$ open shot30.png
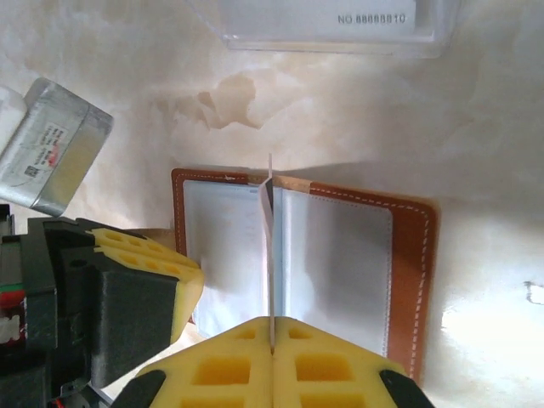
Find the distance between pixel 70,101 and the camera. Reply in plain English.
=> 0.111 meters or so.
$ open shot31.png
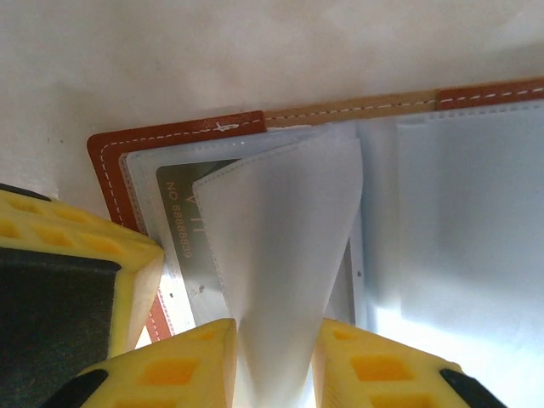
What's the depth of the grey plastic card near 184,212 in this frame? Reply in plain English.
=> 0.102 meters, roughly.
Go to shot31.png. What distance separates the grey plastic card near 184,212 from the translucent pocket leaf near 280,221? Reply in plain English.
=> Looks like 0.031 meters.
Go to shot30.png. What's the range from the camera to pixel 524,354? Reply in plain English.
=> About 0.124 meters.
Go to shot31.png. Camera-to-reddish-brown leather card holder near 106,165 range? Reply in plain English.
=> Roughly 0.107 meters.
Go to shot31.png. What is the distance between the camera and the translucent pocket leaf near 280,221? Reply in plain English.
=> 0.091 meters, roughly.
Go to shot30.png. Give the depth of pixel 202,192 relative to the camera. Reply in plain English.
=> Looks like 0.188 meters.
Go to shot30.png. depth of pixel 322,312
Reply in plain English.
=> Close to 0.155 meters.
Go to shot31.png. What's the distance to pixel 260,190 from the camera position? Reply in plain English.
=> The camera is 0.091 meters from pixel 260,190.
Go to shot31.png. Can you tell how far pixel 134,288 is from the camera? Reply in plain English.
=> Pixel 134,288 sits about 0.077 meters away.
